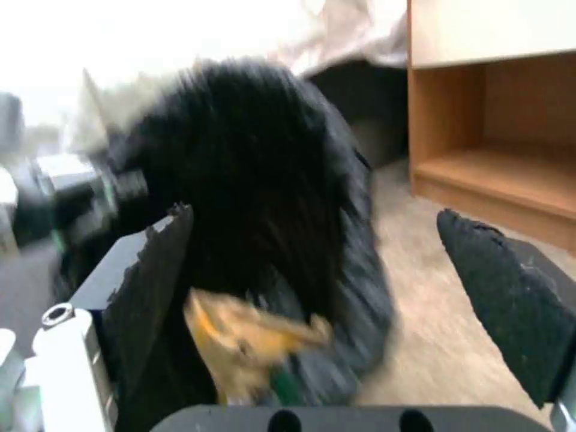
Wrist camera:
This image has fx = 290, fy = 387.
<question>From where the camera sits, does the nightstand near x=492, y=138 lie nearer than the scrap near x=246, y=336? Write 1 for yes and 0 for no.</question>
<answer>0</answer>
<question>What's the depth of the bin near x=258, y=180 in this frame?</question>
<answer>317 mm</answer>
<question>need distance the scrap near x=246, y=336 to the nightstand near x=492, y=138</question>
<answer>938 mm</answer>
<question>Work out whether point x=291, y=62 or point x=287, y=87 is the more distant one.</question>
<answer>point x=291, y=62</answer>
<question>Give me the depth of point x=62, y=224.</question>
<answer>230 mm</answer>
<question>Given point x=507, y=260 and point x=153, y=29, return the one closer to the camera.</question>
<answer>point x=507, y=260</answer>
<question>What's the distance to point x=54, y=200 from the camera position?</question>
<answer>220 mm</answer>
